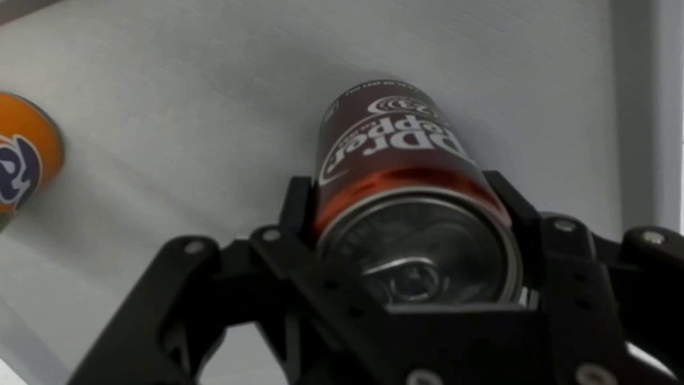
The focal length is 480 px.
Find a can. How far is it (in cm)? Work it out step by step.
Pixel: (410, 220)
Edge pixels: (315, 190), (494, 193)
Span in the image = √((494 − 315)² + (193 − 190)²) = 179 px
True span ≈ 5.1 cm
Distance from the camera = focal length × true span / span in the image = 480 × 5.1 / 179 = 13.7 cm
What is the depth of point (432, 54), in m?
0.215
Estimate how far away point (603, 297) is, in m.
0.087
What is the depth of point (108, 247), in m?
0.286
